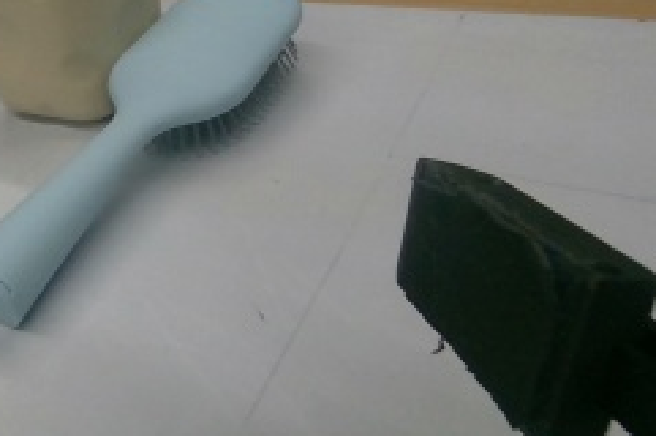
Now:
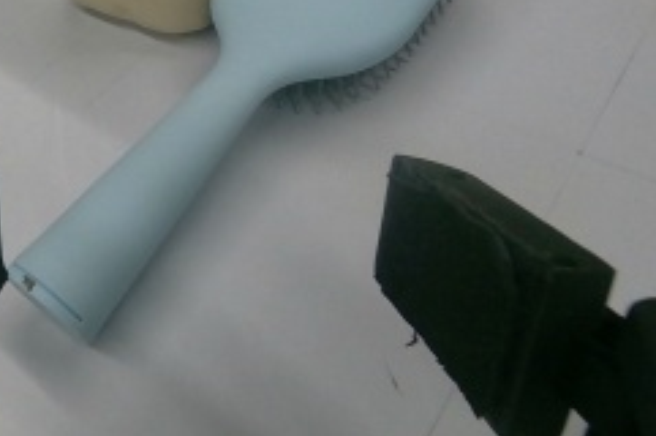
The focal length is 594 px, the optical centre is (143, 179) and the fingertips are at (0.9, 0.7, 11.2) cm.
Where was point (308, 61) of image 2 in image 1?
[182, 108]
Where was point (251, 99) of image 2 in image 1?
[139, 138]
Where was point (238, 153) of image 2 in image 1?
[136, 188]
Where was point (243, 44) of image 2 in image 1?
[132, 105]
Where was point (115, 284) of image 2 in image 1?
[42, 269]
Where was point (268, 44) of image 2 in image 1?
[148, 101]
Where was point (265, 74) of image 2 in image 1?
[148, 120]
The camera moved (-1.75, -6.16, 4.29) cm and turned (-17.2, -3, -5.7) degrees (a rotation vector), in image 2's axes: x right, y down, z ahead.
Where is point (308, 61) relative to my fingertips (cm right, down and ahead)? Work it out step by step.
Same point in image 1: (182, 108)
Lens distortion: small
Corrected for the turn = (182, 108) rotated by (17.2, 3, 5.7) degrees = (235, -80)
Parallax in y = -80 - 61 = -141 px
Pixels from centre = -80 - 179 = -259 px
Depth = (focal length × move down - pixels from centre × move ahead) / parallax = (594 × (-6.16) - (-259) × 4.29) / (-141) = (-3659.04 - (-1111.11)) / (-141) = -2547.93 / (-141) = 18.1 cm
Right of the camera = (x - centre x) × depth / focal length = (308 - 143) × 18.1 / 594 = 5.0 cm
Down from the camera = (y - centre y) × depth / focal length = (61 - 179) × 18.1 / 594 = -3.6 cm
From the fingertips = (right, down, depth) - fingertips = (5.0, -3.6, 18.1) - (0.9, 0.7, 11.2) = (4.1, -4.3, 6.9) cm
Between the fingers? no
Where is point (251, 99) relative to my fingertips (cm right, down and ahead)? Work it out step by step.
Same point in image 1: (139, 138)
Lens distortion: small
Corrected for the turn = (139, 138) rotated by (17.2, 3, 5.7) degrees = (185, -49)
Parallax in y = -49 - 99 = -148 px
Pixels from centre = -49 - 179 = -228 px
Depth = (focal length × move down - pixels from centre × move ahead) / parallax = (594 × (-6.16) - (-228) × 4.29) / (-148) = (-3659.04 - (-978.12)) / (-148) = -2680.92 / (-148) = 18.1 cm
Right of the camera = (x - centre x) × depth / focal length = (251 - 143) × 18.1 / 594 = 3.3 cm
Down from the camera = (y - centre y) × depth / focal length = (99 - 179) × 18.1 / 594 = -2.4 cm
From the fingertips = (right, down, depth) - fingertips = (3.3, -2.4, 18.1) - (0.9, 0.7, 11.2) = (2.4, -3.1, 6.9) cm
Between the fingers? no
